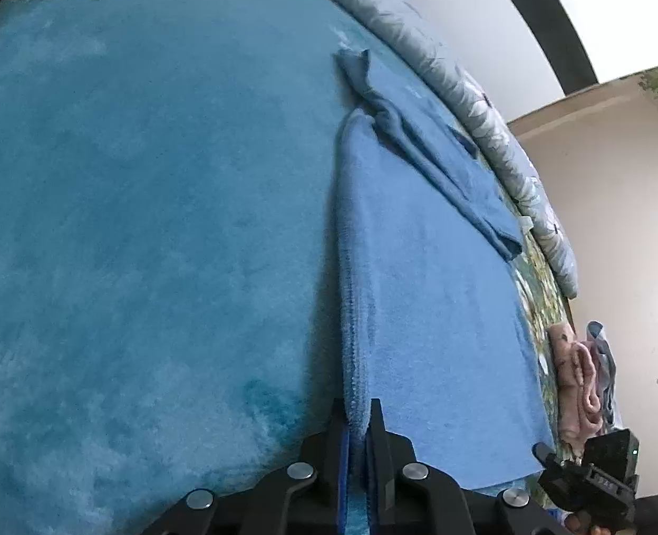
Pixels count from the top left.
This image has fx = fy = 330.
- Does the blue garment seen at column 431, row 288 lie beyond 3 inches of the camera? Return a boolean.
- True
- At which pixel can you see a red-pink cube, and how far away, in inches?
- No red-pink cube in view.
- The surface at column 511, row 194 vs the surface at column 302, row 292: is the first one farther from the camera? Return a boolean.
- True
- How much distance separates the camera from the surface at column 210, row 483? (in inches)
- 2.9 inches.
